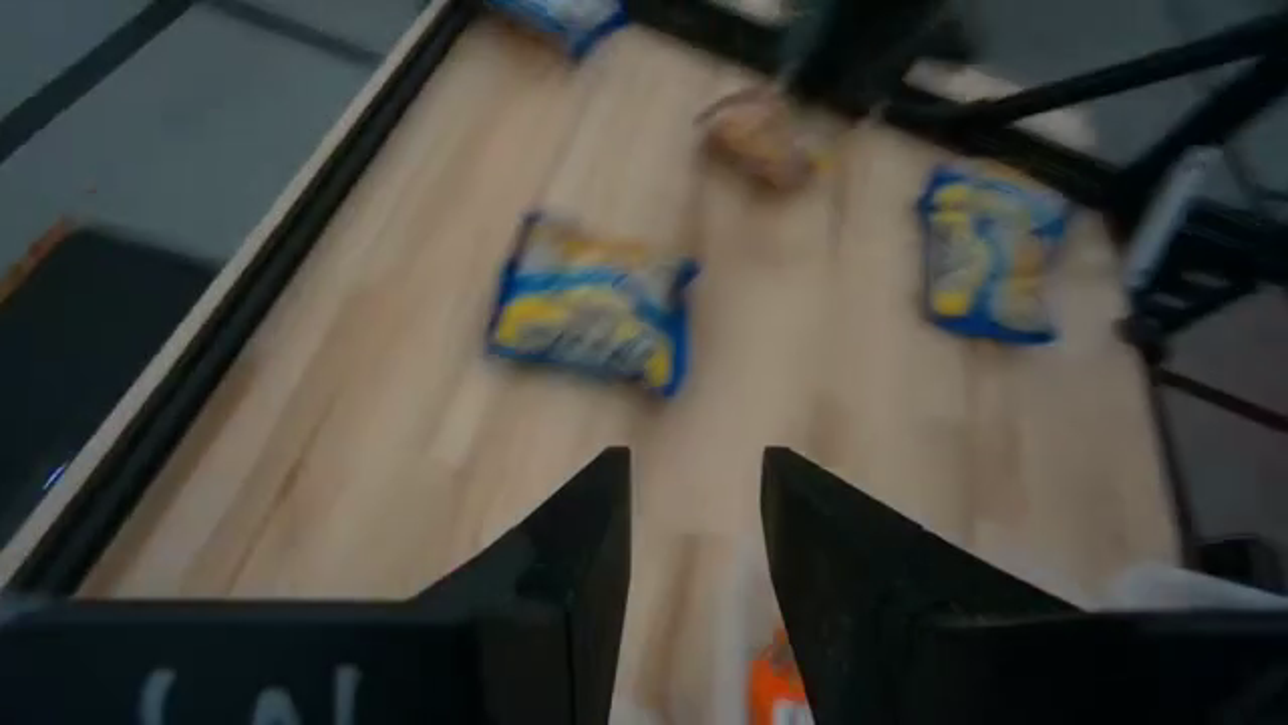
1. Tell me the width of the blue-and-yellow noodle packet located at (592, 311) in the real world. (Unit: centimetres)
about 13.3cm
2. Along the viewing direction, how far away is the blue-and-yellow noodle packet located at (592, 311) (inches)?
about 17.4in
